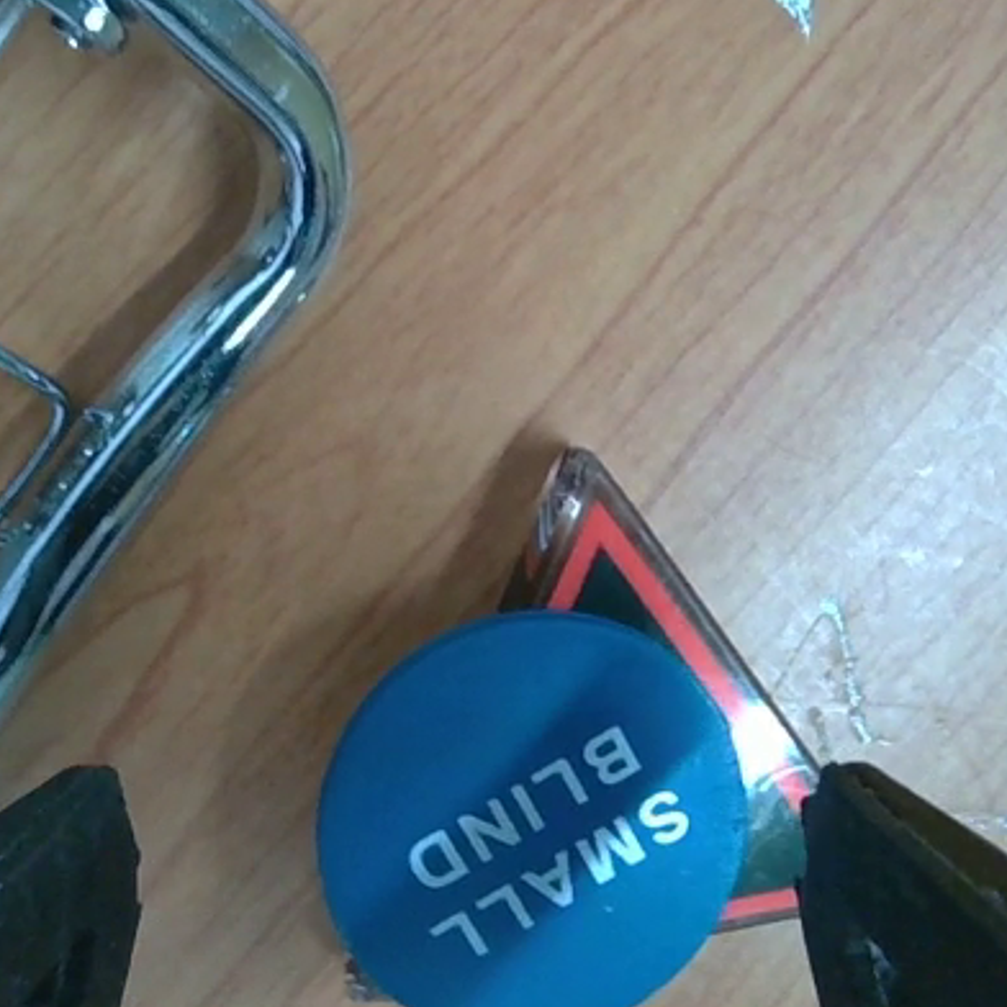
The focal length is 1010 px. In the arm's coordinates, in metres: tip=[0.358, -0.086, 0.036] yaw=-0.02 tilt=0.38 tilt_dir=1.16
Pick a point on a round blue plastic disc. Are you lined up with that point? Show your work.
Round blue plastic disc: at (530, 818)
Going straight down, the gripper lands at: (447, 779)
Offset right in the image ≈ 0.008 m
Offset up in the image ≈ -0.005 m
Image right, in the arm's axes = (cos(yaw), sin(yaw)) = (cos(-0.02), sin(-0.02)) = (1.000, -0.020)
Image up, in the arm's axes = (-sin(yaw), cos(yaw)) = (0.020, 1.000)
Move = offset right × image right + offset up × image up = 0.008 × (1.000, -0.020) + (-0.005) × (0.020, 1.000) = (0.008, -0.005) m
Target = tip + move = (0.358, -0.086) + (0.008, -0.005) = (0.366, -0.091) m
Length of the move = √(0.008² + (-0.005)²) = 0.009 m
Lined up (within 0.02 m)? 0.009 < 0.02, so yes
